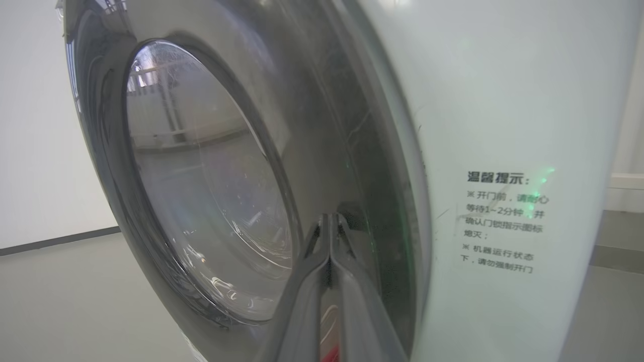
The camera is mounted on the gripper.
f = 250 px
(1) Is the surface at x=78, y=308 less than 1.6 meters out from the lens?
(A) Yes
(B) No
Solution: (A) Yes
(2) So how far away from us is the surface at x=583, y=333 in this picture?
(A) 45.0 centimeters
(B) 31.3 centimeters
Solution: (A) 45.0 centimeters
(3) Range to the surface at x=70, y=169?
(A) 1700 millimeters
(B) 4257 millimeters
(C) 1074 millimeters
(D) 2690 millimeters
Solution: (C) 1074 millimeters
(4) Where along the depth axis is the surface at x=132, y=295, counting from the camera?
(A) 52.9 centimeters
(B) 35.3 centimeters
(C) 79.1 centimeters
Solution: (C) 79.1 centimeters
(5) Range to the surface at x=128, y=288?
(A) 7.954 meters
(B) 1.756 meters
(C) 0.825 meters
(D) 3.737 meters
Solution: (C) 0.825 meters
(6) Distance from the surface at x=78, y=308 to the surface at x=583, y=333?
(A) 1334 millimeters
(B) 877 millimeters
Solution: (A) 1334 millimeters
